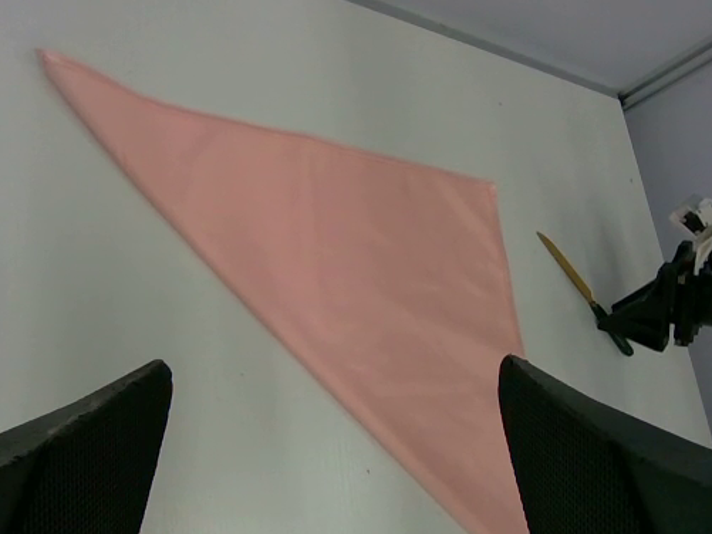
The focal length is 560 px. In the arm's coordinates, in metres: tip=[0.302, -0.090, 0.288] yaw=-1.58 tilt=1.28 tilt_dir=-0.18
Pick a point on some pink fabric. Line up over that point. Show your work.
Pink fabric: pixel (365, 257)
Going straight down, the gripper lands at: (128, 446)
Error right in the image ≈ 0.193 m
Error up in the image ≈ 0.182 m
Image right, in the arm's axes = (cos(yaw), sin(yaw)) = (cos(-1.58), sin(-1.58)) = (-0.009, -1.000)
Image up, in the arm's axes = (-sin(yaw), cos(yaw)) = (1.000, -0.009)
Move = error right * image right + error up * image up = 0.193 * (-0.009, -1.000) + 0.182 * (1.000, -0.009) = (0.180, -0.195) m
Target = tip + move = (0.302, -0.090) + (0.180, -0.195) = (0.482, -0.285) m
Length of the move = sqrt(0.180^2 + (-0.195)^2) = 0.265 m
Lined up before the move (within 0.02 m)? 0.265 >= 0.02, so no
